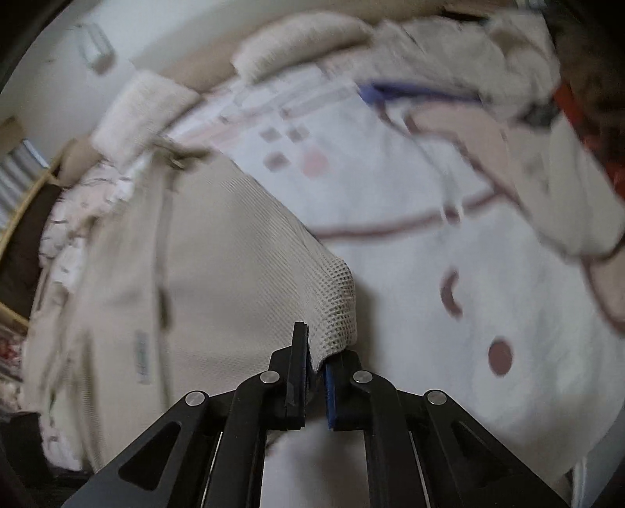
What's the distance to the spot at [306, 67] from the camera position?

0.430 m or so.

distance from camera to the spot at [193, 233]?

Its depth is about 0.207 m.

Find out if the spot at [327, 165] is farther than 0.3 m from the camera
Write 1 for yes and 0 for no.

0

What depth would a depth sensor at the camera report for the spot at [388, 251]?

Looks like 0.142 m.

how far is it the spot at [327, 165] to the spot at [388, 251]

About 0.111 m apart.

